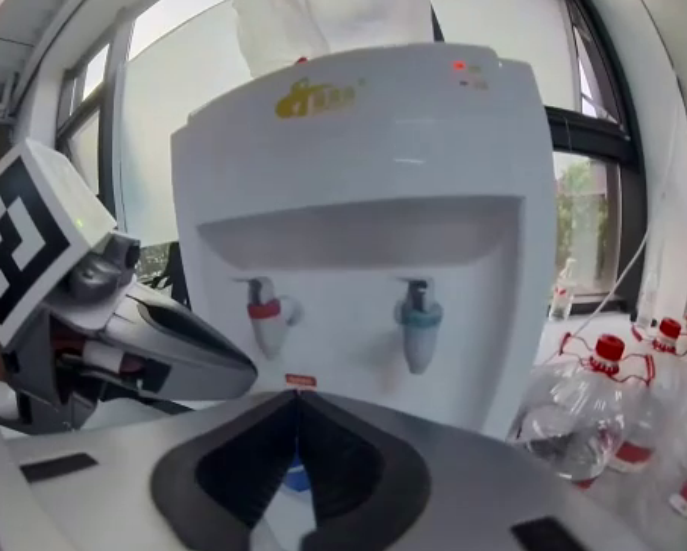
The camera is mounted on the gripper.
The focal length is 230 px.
<question>If you measured straight from the point at (469, 96) to the red tap at (260, 313) with a ruler, what would you get, in inches? Return JSON.</question>
<answer>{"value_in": 7.8}</answer>
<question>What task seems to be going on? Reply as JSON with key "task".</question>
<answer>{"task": "operating a water dispenser with grippers, possibly to get water"}</answer>
<question>Distance from camera to the red tap at (260, 313): does it exceed 4.3 inches? Return JSON.</question>
<answer>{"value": true}</answer>
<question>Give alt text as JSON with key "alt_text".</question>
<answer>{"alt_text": "Wide-angle gripper view of a white water dispenser with a red tap and a blue tap, with clear red-capped bottles to the right and windows behind"}</answer>
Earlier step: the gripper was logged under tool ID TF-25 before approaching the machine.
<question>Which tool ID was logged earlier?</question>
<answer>The tool ID logged earlier was TF-25.</answer>
<question>What is the distance between the camera and the point at (116, 369), in inches? Return JSON.</question>
<answer>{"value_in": 3.0}</answer>
<question>How far does the point at (469, 96) lie from the point of view of this shot, in inches? Return JSON.</question>
<answer>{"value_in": 4.3}</answer>
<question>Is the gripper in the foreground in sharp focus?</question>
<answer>No, the gripper in the foreground looks blurry.</answer>
